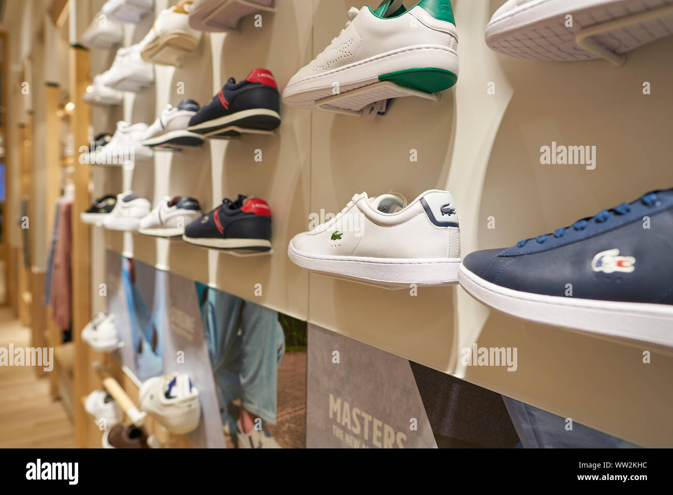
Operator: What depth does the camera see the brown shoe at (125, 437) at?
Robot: ~1692 mm
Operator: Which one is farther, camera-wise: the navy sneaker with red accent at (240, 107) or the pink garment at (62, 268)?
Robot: The pink garment
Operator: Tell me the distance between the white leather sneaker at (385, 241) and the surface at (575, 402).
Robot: ~300 mm
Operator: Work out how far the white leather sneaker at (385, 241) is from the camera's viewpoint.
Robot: ~697 mm
